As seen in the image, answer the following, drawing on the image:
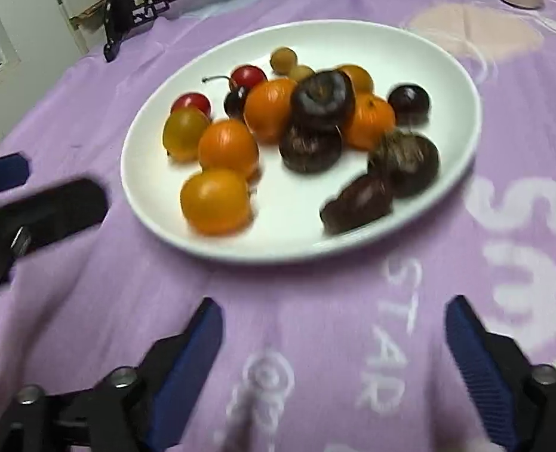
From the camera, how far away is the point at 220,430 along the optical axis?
15.7 centimetres

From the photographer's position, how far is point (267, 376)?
0.553ft

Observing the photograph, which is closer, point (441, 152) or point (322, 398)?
point (322, 398)

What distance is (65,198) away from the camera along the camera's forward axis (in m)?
0.104

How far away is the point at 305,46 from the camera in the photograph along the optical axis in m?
0.316

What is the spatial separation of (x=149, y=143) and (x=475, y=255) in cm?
24.1

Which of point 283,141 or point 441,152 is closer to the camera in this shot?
point 441,152

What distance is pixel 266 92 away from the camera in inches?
9.19

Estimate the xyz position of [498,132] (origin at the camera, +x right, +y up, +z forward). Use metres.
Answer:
(0.156, 0.067, 0.222)

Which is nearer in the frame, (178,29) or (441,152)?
(441,152)

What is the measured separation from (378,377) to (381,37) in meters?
0.272

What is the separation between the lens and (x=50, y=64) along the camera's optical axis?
1163mm

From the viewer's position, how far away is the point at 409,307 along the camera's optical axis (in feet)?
0.560

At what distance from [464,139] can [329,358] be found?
142 millimetres

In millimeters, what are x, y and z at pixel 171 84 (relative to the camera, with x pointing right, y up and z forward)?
(-98, 123, 300)

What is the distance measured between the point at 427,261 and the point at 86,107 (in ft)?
1.389

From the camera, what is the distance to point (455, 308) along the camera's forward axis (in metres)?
0.104

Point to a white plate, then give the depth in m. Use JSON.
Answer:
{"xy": [461, 128], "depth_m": 0.199}
